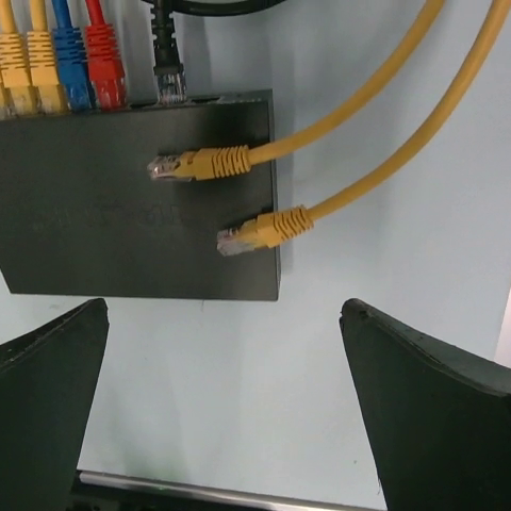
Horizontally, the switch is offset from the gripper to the left.
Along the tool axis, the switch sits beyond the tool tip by 2.6 inches.
